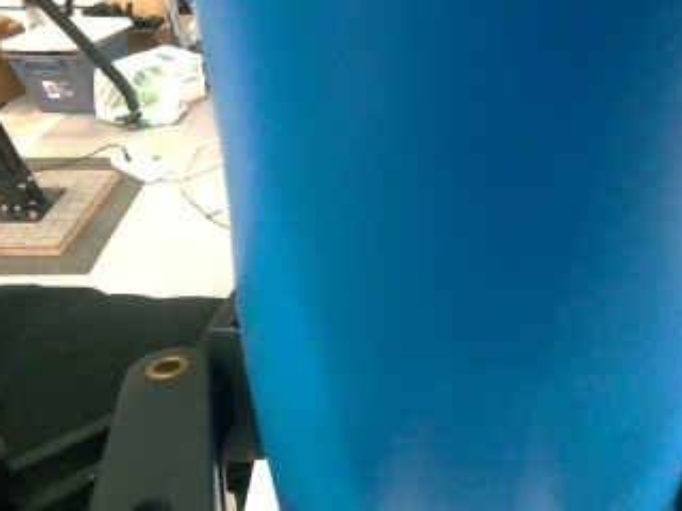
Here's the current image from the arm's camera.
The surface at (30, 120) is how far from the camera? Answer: 8.1 ft
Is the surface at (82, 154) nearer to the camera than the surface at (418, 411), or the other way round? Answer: the surface at (418, 411)
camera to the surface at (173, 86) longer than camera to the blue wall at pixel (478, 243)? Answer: yes
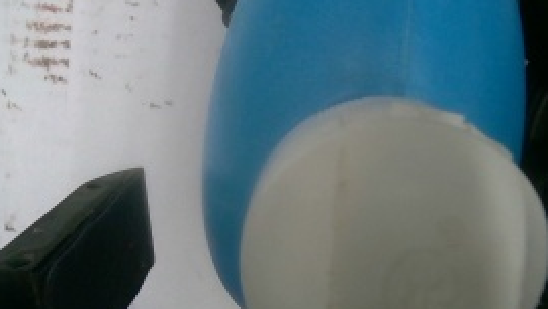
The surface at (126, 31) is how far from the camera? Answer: 1.1 ft
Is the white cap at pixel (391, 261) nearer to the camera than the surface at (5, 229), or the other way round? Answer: the white cap at pixel (391, 261)
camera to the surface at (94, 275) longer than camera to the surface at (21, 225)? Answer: no
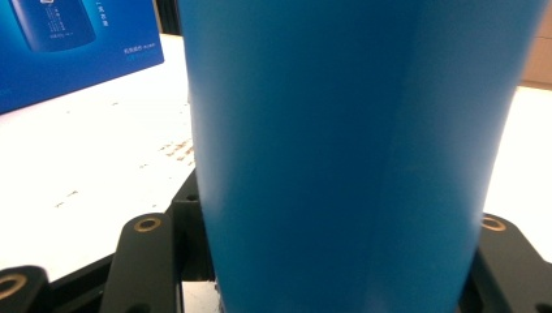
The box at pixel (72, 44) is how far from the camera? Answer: 1.2 ft
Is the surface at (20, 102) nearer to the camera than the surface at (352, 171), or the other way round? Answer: the surface at (352, 171)
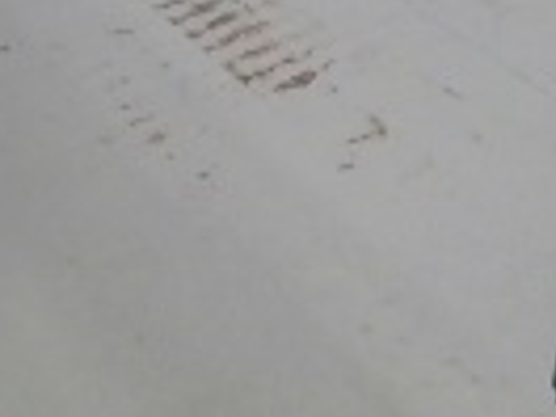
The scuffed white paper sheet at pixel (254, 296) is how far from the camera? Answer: 0.7 ft
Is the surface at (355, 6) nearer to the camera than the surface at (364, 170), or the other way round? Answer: the surface at (364, 170)
